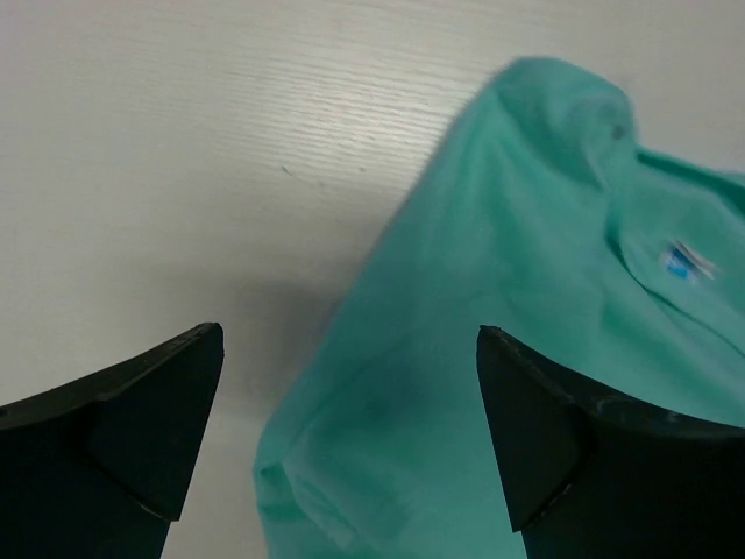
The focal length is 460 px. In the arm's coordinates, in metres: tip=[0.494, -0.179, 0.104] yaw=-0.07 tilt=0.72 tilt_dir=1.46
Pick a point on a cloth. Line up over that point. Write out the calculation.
Cloth: at (501, 303)
Where the gripper would land: (348, 291)
Offset right in the picture ≈ 0.075 m
Offset up in the picture ≈ -0.006 m
Picture right, in the arm's axes = (cos(yaw), sin(yaw)) = (cos(-0.07), sin(-0.07)) = (0.998, -0.070)
Picture up, in the arm's axes = (-sin(yaw), cos(yaw)) = (0.070, 0.998)
Move = offset right · picture right + offset up · picture up = 0.075 · (0.998, -0.070) + (-0.006) · (0.070, 0.998) = (0.074, -0.011) m
New position = tip + move = (0.494, -0.179) + (0.074, -0.011) = (0.568, -0.190) m
Distance to move = √(0.074² + (-0.011)²) = 0.075 m
Lined up to begin with (within 0.02 m)? 0.075 ≥ 0.02, so no
